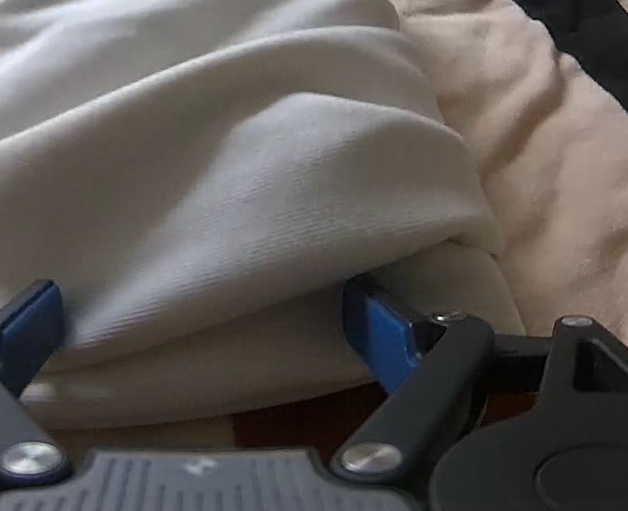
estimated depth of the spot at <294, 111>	6.3in
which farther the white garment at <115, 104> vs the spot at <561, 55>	The spot at <561, 55>
